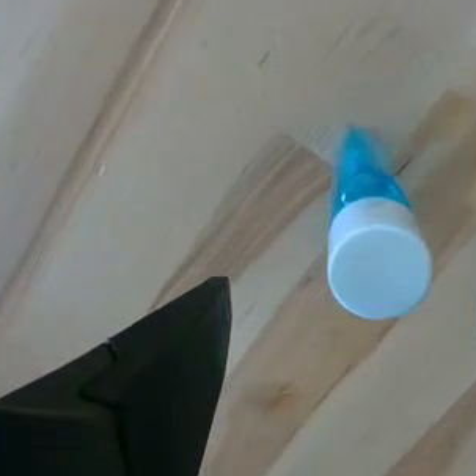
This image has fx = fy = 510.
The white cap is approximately 2 centimeters in width.
